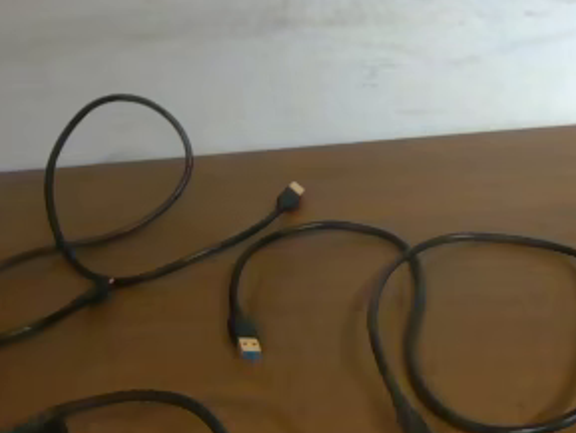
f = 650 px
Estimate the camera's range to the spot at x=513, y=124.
59.2 centimetres

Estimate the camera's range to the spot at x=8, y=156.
73.6 centimetres

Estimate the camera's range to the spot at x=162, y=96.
66.0 centimetres

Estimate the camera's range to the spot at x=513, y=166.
53.1 centimetres

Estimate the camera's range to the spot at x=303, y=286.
44.2 centimetres

